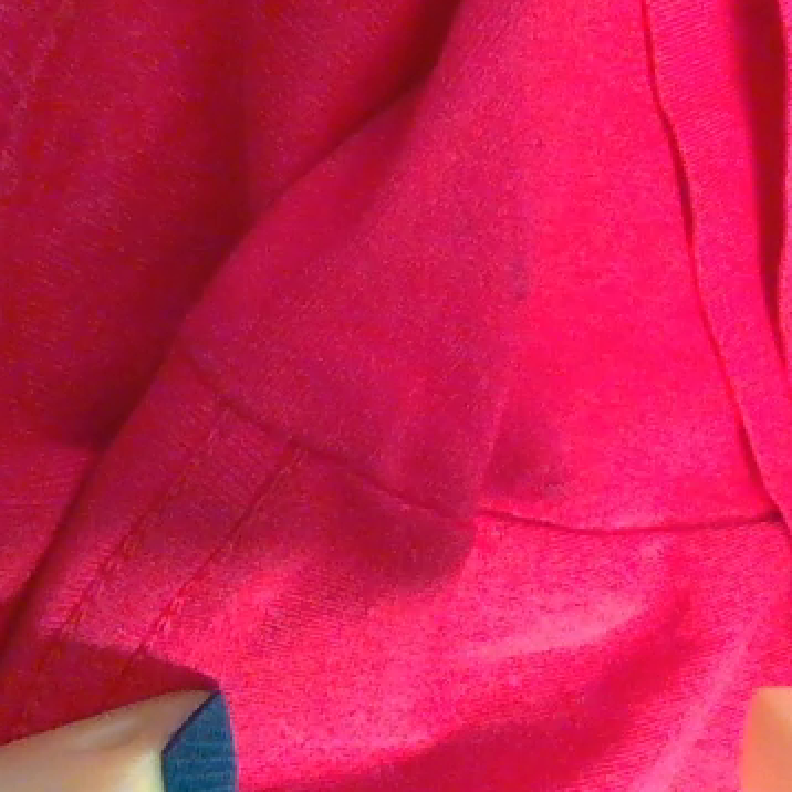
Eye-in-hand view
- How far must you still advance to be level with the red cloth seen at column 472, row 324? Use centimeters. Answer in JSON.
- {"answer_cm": 1.9}
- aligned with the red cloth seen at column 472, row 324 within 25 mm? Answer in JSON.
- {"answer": false}
